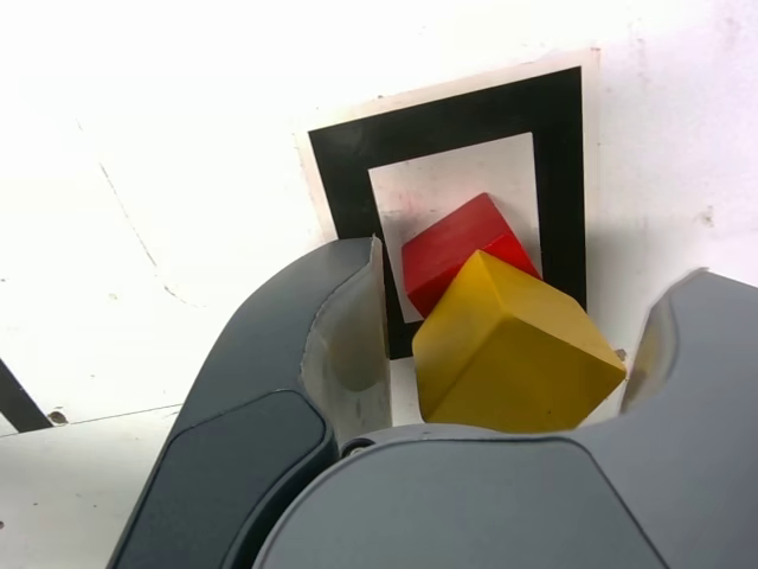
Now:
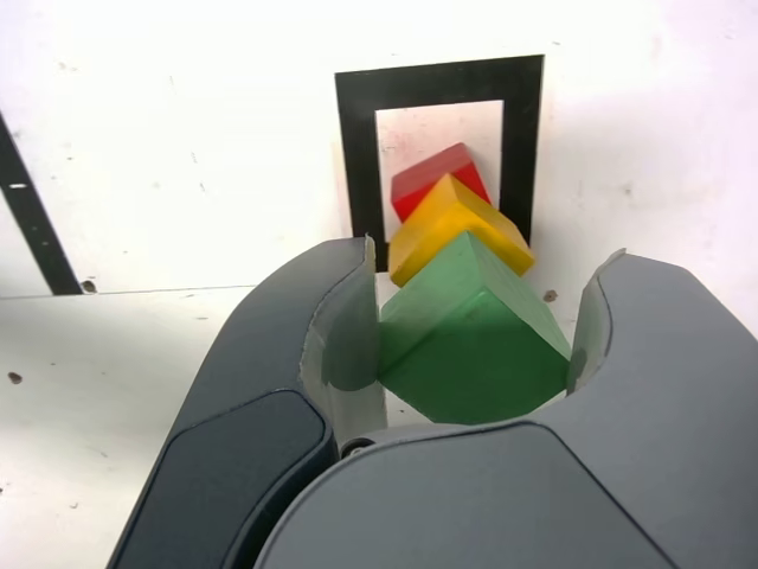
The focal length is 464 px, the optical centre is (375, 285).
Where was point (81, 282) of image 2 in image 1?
[47, 414]
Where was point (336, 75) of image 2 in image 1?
[311, 133]
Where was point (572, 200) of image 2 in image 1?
[635, 241]
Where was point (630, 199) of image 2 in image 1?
[711, 228]
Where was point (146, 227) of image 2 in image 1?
[110, 344]
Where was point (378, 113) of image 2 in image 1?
[372, 171]
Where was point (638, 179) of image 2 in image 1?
[721, 202]
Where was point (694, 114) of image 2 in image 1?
out of view
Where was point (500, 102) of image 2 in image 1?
[528, 135]
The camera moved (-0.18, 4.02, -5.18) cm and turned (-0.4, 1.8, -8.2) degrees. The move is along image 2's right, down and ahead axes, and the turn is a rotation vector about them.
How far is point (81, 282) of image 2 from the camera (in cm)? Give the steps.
Same point in image 1: (47, 414)
Lens distortion: small
Corrected for the turn = (47, 414) rotated by (0.4, -1.8, 8.2) degrees = (10, 363)
Disparity in y = 363 - 282 = 81 px
Pixels from centre = 363 - 285 = 78 px
Depth = (focal length * move down - pixels from centre * move ahead) / disparity = (464 * 4.02 - 78 * (-5.18)) / 81 = (1865.28 - (-404.04)) / 81 = 2269.32 / 81 = 28.0 cm
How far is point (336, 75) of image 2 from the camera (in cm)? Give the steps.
Same point in image 1: (311, 133)
Lens distortion: small
Corrected for the turn = (311, 133) rotated by (0.4, -1.8, 8.2) degrees = (319, 120)
Disparity in y = 120 - 75 = 45 px
Pixels from centre = 120 - 285 = -165 px
Depth = (focal length * move down - pixels from centre * move ahead) / disparity = (464 * 4.02 - (-165) * (-5.18)) / 45 = (1865.28 - 854.7) / 45 = 1010.58 / 45 = 22.5 cm
